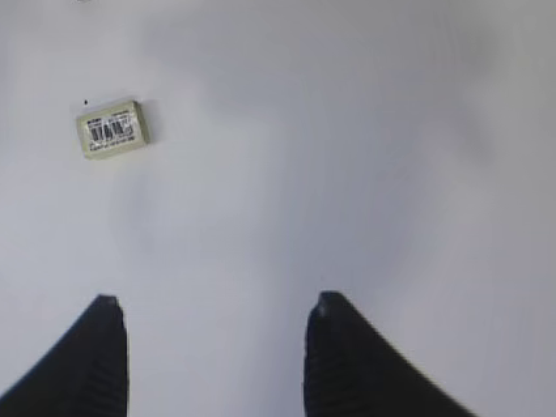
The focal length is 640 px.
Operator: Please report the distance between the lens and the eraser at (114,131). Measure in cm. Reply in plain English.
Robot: The distance from the camera to the eraser at (114,131) is 32.1 centimeters.
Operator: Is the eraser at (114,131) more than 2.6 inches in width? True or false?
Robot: False.
